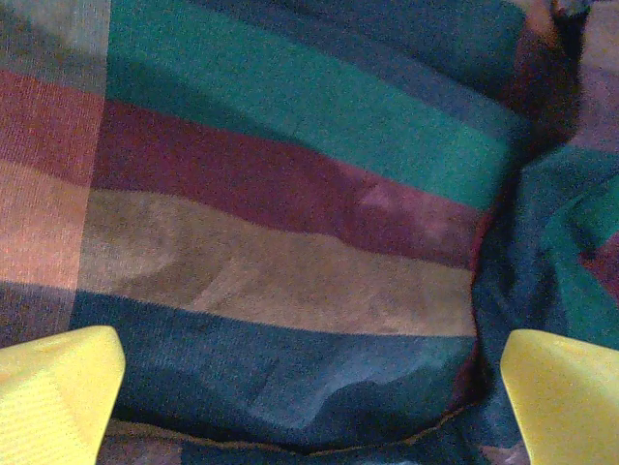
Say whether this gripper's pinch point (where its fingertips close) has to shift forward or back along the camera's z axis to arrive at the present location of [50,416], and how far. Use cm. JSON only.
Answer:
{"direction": "back", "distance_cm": 2.4}

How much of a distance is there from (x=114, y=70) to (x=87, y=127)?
0.02 m

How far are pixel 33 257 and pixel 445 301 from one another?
0.537 feet

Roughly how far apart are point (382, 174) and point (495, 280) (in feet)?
0.30

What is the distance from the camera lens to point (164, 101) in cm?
12.0

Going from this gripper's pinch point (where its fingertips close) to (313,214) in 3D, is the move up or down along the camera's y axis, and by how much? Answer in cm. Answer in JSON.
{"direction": "up", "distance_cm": 3.6}

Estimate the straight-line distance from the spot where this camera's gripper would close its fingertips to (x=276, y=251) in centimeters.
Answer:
5.0

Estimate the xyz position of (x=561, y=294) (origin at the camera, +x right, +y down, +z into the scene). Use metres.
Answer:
(0.135, 0.034, 0.200)

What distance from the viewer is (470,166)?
0.589 ft

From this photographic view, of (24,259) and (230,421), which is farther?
(230,421)

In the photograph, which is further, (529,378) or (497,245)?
(497,245)

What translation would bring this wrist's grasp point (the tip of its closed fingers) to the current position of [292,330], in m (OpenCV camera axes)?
(-0.007, 0.006, 0.041)

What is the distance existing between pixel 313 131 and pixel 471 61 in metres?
0.11

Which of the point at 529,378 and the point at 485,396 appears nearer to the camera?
the point at 529,378

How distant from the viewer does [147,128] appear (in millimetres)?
120

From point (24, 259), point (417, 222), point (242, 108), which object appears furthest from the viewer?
point (417, 222)

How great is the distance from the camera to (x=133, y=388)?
0.12 m

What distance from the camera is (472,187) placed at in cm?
18.5

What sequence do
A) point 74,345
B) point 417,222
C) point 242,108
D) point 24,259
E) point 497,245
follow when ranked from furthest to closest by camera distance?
point 497,245, point 417,222, point 242,108, point 24,259, point 74,345

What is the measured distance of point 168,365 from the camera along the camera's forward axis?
12.1cm

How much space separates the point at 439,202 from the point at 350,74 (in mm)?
75

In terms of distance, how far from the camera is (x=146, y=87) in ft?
0.39

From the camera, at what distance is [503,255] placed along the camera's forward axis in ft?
0.65

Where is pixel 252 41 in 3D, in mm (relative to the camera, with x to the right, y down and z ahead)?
(-18, -62, 124)

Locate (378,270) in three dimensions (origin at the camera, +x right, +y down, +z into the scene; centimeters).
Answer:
(3.0, 1.7, 16.2)

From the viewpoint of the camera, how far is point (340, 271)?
15.1cm

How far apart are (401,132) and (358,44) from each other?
39mm
